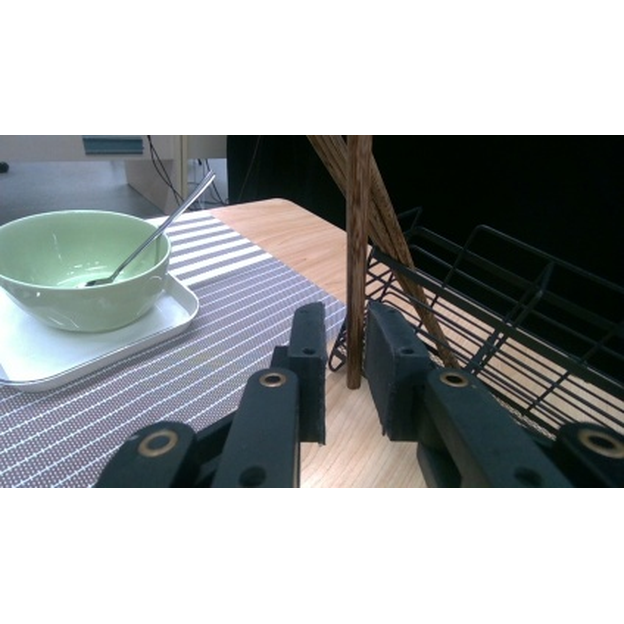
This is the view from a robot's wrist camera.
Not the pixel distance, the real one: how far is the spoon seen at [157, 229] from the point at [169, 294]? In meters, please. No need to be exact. 0.07 meters
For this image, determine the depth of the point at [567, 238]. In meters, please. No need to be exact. 0.74 meters
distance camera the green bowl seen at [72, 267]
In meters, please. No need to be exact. 0.29 meters
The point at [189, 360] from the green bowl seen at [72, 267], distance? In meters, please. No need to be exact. 0.14 meters
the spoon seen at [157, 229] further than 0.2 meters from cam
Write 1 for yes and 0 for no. 1
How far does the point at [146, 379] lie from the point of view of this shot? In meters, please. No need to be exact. 0.24 meters
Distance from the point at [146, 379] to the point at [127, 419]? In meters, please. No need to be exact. 0.03 meters
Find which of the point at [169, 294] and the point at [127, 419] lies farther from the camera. The point at [169, 294]
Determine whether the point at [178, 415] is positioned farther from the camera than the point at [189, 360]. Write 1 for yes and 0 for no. 0
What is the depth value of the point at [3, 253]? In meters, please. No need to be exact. 0.24 meters
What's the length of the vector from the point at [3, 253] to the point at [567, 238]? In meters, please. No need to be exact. 0.98 meters
